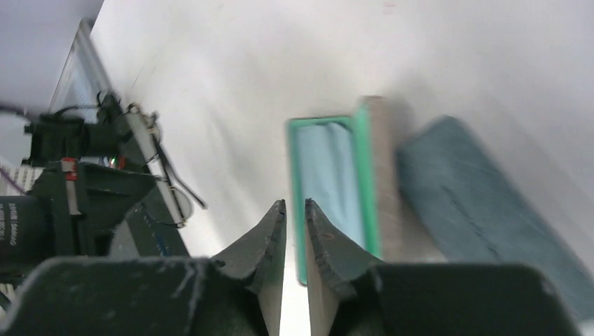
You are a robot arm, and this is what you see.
* **the spot at x=351, y=175 z distance from camera:** 11.2 in.
* **the open beige case at x=384, y=174 z-depth:** 8.6 in.
* **the light blue cloth at x=326, y=171 distance from viewpoint:** 11.4 in.
* **the closed blue case at x=482, y=210 camera distance:** 8.3 in.
* **sensor-to-spot at x=325, y=211 distance:** 11.7 in.
* **depth reading for the spot at x=178, y=13:** 17.4 in.
* **the spot at x=218, y=195 camera depth:** 16.1 in.
